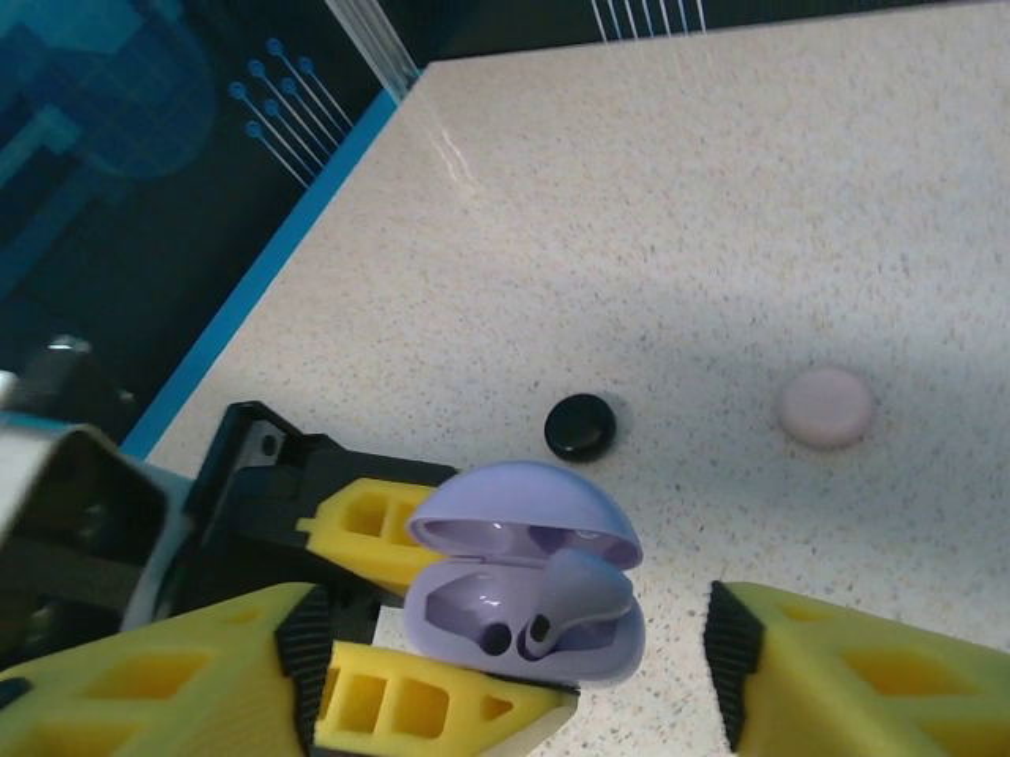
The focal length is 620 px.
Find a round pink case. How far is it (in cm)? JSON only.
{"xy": [824, 407], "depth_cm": 34.8}
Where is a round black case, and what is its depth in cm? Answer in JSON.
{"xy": [579, 428], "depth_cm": 40.9}
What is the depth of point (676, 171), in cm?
51.9
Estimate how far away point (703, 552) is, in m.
0.353
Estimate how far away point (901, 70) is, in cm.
47.0
